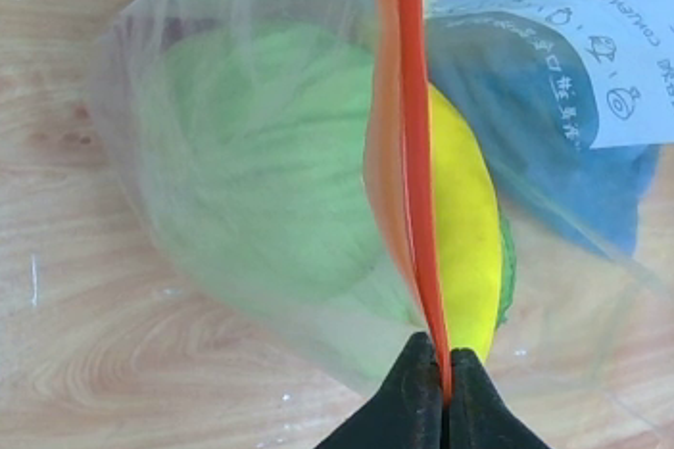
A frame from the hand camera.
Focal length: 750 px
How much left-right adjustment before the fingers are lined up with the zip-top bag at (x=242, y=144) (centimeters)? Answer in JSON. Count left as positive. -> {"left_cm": 6.0}
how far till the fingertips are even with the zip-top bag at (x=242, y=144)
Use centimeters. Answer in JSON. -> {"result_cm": 8.2}
